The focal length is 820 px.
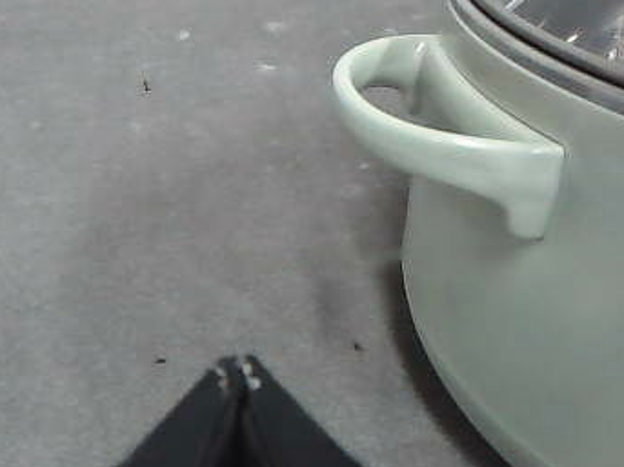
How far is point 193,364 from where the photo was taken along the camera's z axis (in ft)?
0.988

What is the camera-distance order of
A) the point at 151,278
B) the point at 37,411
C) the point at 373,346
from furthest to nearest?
1. the point at 151,278
2. the point at 373,346
3. the point at 37,411

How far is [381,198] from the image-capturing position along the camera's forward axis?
0.394 metres

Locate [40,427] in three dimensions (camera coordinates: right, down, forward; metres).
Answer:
(-0.092, 0.066, 0.275)

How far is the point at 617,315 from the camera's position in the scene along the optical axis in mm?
190

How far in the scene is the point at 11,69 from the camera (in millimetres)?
518

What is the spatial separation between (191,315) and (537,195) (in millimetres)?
170

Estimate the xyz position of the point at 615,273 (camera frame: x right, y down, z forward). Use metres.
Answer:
(0.065, 0.009, 0.187)

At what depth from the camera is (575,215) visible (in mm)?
188

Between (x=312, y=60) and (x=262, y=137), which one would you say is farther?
(x=312, y=60)

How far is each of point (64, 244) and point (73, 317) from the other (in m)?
0.052

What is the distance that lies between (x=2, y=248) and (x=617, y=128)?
27.2 cm

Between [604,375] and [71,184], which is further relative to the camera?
[71,184]

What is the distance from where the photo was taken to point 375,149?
19.9cm

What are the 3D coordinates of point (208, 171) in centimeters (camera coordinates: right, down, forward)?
(-5.2, -3.1, 41.4)

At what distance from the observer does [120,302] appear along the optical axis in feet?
1.079

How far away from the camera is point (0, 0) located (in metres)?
0.630

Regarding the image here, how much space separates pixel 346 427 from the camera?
0.279 meters

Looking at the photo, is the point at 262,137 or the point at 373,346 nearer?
the point at 373,346

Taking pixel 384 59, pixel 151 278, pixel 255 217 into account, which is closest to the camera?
pixel 384 59

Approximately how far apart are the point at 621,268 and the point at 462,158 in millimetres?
40

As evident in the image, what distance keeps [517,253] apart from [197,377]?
136 millimetres

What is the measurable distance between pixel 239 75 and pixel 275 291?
0.216 meters
